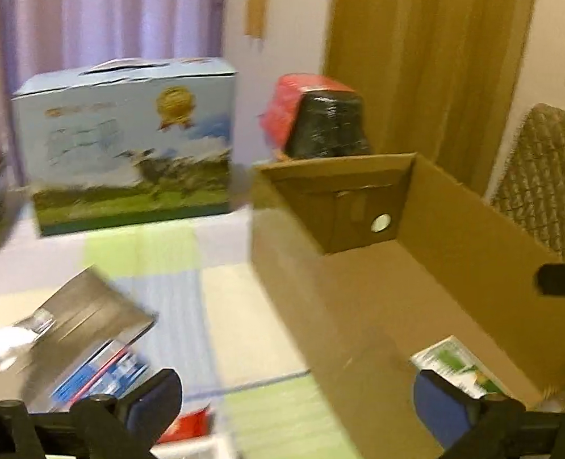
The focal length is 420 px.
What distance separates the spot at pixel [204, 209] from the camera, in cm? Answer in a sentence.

From the viewpoint of this photo, the spot at pixel [204, 209] is 57.9 cm away.

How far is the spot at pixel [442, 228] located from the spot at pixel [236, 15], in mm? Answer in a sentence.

The distance separating the spot at pixel [442, 228] and the spot at pixel [236, 15] is roughly 998 mm.

